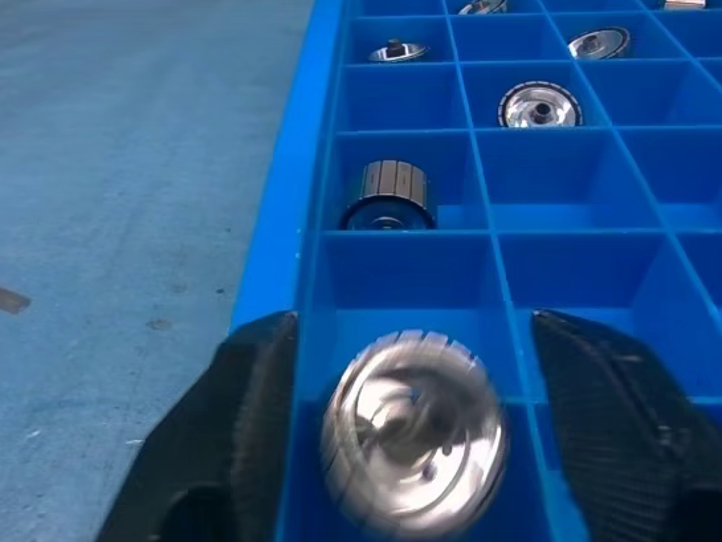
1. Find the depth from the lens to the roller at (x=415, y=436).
0.112 m
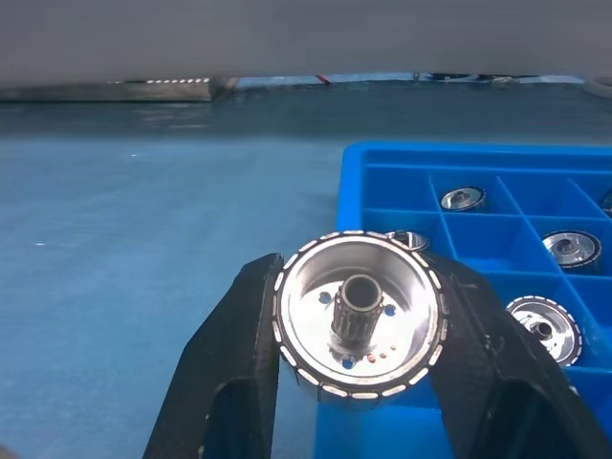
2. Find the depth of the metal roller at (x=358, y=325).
0.080 m
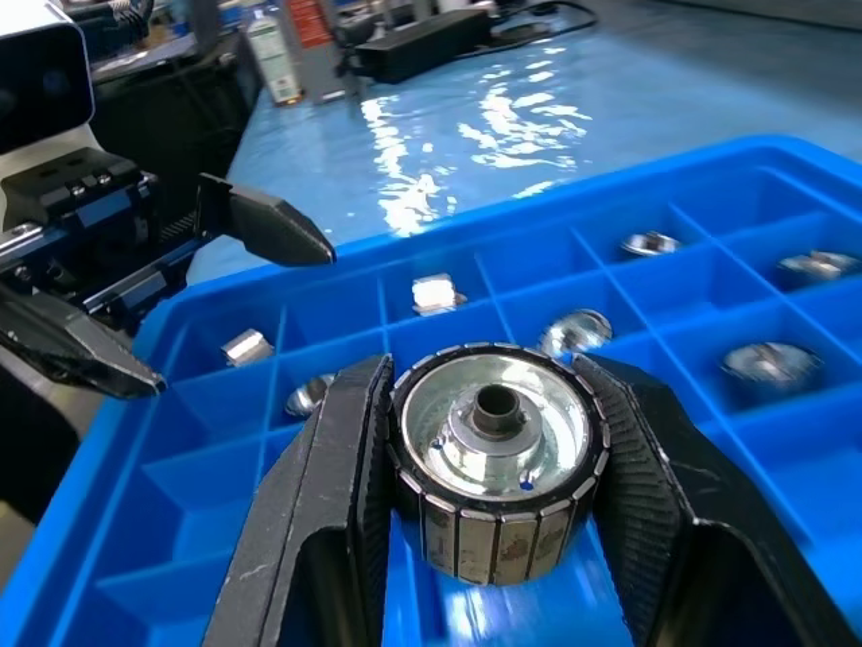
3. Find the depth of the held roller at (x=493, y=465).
0.074 m
